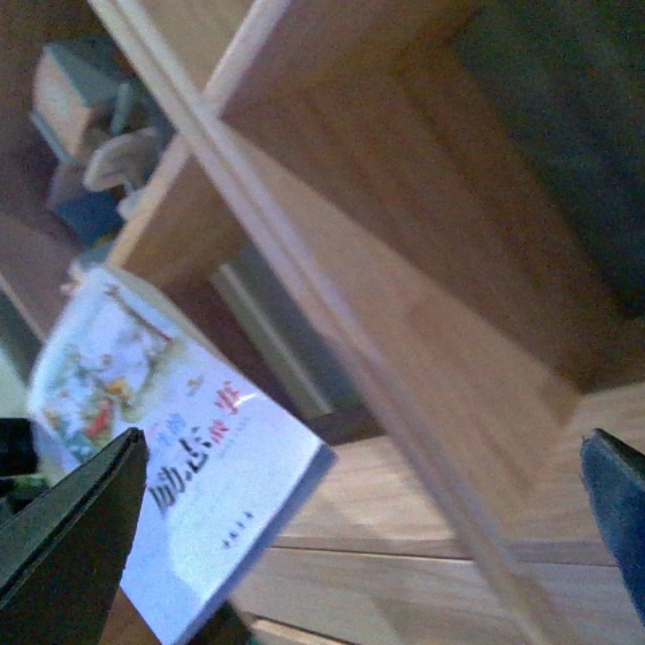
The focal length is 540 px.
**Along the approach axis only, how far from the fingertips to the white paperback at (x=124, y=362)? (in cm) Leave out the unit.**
19.6

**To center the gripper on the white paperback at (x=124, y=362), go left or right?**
left

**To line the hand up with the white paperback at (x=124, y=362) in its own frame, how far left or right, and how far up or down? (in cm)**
12.7 left, then 11.1 down

